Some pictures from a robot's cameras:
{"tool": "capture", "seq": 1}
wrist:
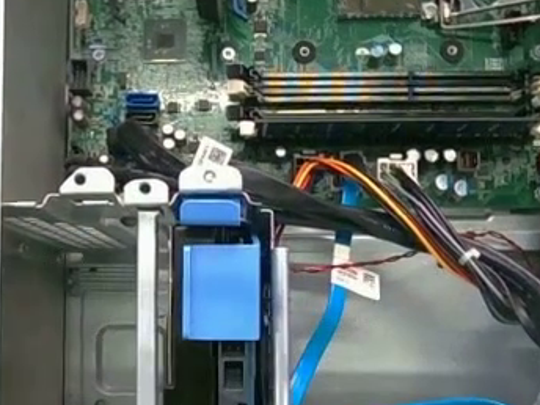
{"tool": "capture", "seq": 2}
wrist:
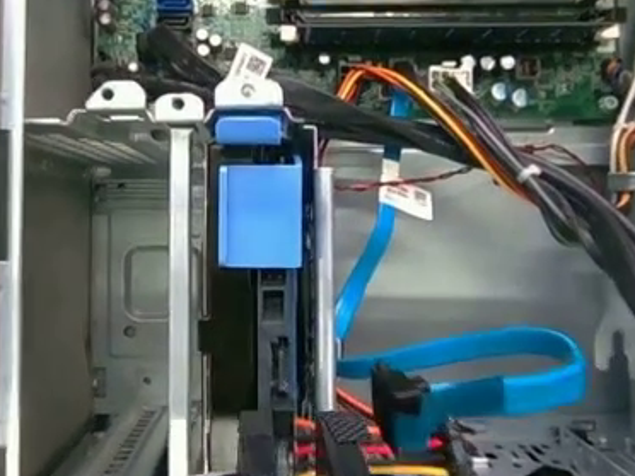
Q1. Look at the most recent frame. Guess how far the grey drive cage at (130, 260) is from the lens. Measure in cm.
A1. 32.3cm

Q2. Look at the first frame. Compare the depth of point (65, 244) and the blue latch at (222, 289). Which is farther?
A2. Point (65, 244)

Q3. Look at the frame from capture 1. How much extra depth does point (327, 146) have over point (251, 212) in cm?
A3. 13.8cm

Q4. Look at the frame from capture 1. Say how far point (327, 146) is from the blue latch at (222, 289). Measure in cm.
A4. 16.3cm

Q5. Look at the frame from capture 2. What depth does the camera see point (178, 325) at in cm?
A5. 17.5cm

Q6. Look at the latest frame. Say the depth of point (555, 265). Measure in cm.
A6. 34.0cm

